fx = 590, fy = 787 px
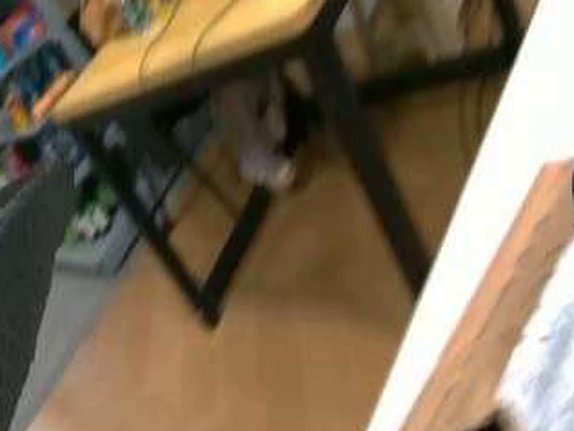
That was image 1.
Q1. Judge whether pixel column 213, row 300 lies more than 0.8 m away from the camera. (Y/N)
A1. Y

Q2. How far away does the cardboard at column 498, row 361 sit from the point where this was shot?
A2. The depth is 0.29 m.

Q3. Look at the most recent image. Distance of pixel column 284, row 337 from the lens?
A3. I'd estimate 1.72 m.

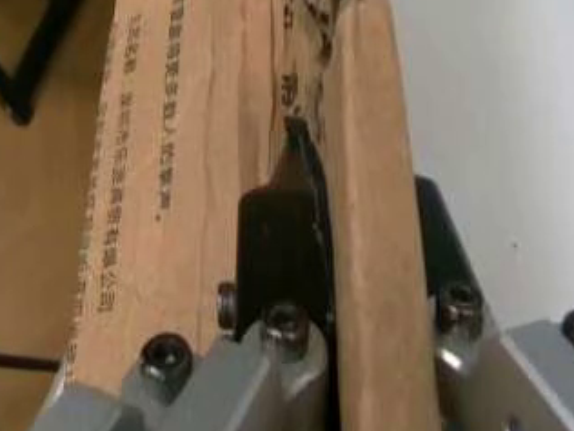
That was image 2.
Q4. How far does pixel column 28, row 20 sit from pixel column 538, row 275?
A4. About 2.01 m apart.

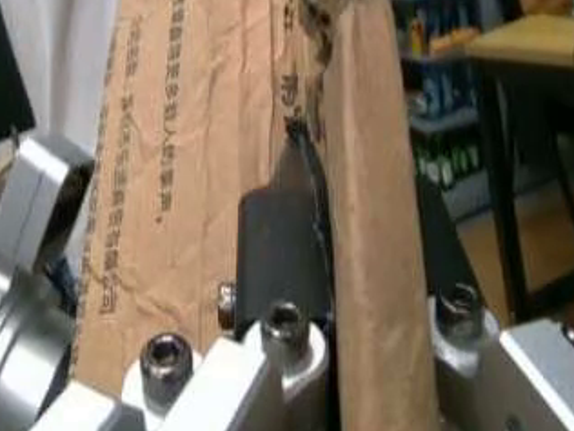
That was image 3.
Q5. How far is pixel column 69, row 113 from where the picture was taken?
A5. Roughly 0.81 m.

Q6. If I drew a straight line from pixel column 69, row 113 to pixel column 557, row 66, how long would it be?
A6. Looks like 1.12 m.

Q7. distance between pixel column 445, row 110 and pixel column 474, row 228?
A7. 0.42 m

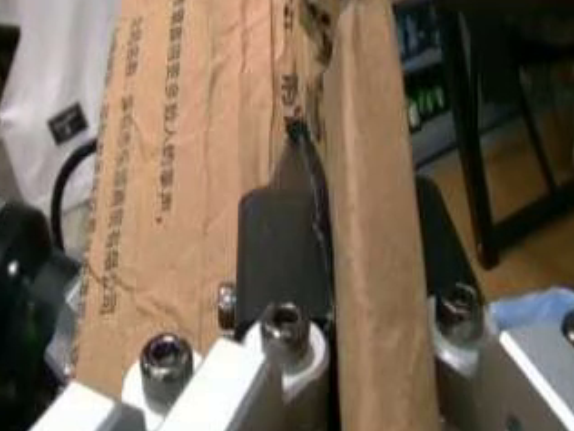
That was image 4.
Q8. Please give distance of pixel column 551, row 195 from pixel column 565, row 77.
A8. approx 0.30 m

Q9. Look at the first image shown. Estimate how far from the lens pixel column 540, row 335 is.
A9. 0.28 m, roughly.

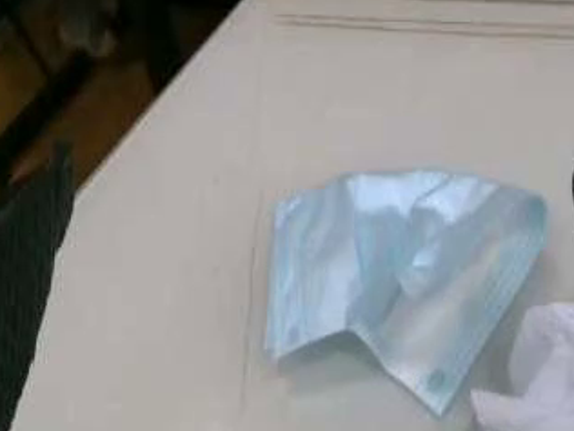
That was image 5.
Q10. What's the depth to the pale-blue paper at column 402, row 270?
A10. It's about 0.29 m away.

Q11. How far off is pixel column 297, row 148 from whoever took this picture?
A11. Around 0.36 m.

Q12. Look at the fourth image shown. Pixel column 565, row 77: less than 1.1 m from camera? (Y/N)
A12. N

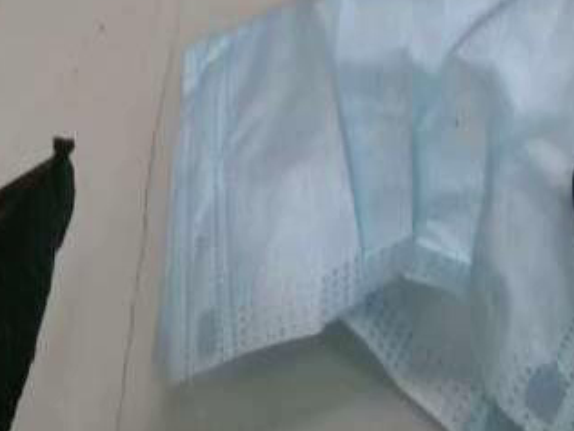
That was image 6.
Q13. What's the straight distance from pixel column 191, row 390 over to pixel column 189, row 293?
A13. About 0.02 m apart.

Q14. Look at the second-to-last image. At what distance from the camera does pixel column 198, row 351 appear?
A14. Approximately 0.29 m.

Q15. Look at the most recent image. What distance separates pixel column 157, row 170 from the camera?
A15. Somewhere near 0.18 m.

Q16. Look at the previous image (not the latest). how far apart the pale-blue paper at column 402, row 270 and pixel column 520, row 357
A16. I get 0.06 m.

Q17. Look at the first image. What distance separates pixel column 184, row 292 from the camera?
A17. Looks like 1.87 m.

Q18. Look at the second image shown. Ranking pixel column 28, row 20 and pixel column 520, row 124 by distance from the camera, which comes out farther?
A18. Probably pixel column 28, row 20.

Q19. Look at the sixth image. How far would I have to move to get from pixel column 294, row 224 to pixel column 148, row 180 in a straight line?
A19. Just about 0.06 m.

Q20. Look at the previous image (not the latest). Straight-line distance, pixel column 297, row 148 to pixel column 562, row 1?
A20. About 0.19 m.

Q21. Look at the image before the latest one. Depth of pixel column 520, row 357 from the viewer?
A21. 0.25 m, roughly.

